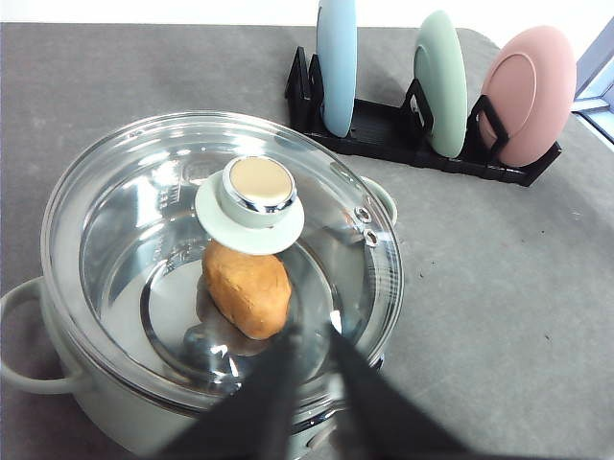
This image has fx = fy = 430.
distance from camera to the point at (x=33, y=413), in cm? 32.4 cm, roughly.
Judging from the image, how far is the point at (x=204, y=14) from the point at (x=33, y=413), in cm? I'd say 63.7 cm.
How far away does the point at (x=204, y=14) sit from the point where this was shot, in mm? 726 mm.
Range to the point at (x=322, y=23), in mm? 503 mm from the camera.
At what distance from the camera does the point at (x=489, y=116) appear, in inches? Estimated at 26.6 in.
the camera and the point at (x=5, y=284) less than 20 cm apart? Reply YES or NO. NO
